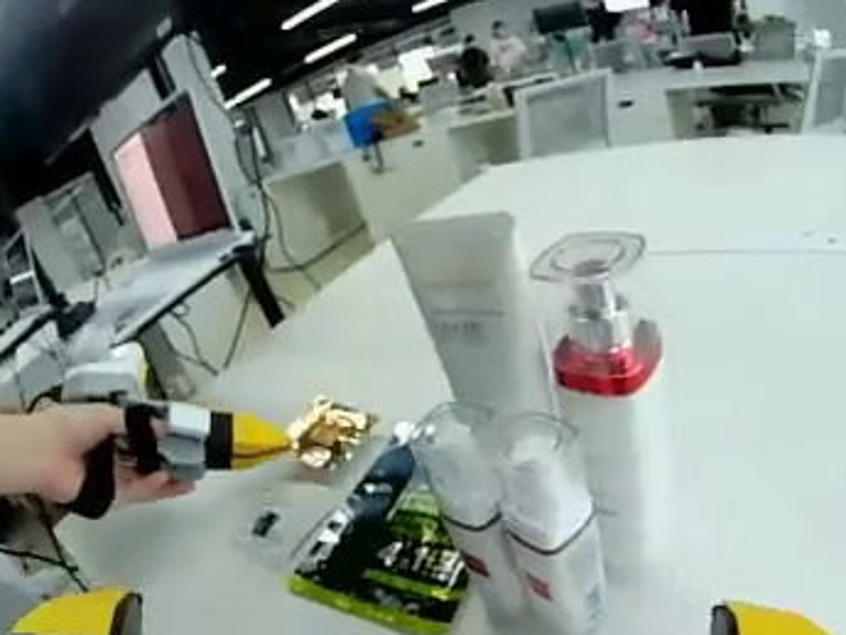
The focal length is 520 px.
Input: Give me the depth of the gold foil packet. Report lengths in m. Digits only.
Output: 0.402
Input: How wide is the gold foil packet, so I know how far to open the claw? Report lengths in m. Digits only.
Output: 0.055
